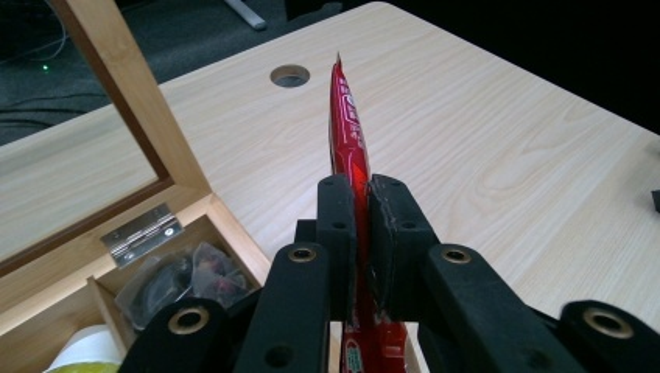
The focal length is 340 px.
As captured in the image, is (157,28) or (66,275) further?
(157,28)

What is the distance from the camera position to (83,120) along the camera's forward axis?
14.43 inches

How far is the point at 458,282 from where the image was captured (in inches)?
2.50

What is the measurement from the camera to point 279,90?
40.5 cm

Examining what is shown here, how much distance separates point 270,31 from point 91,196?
5.481 feet

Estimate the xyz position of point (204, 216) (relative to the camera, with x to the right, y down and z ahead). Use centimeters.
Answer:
(-7.7, 1.8, 20.7)

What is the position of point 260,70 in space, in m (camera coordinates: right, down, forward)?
(-0.089, -0.148, 0.430)

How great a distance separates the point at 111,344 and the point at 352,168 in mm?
175

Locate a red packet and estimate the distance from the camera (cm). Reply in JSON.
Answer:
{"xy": [347, 132], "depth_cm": 10.7}

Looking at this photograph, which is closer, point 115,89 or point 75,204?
point 115,89

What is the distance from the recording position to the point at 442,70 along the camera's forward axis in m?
0.439

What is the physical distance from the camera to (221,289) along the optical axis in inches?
7.42

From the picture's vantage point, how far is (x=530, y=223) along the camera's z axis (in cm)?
29.8

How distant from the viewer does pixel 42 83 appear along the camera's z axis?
4.786 feet

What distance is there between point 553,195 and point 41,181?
18.97 inches

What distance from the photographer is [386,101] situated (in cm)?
39.6

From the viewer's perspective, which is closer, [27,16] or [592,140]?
[592,140]

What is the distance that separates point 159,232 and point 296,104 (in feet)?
0.768
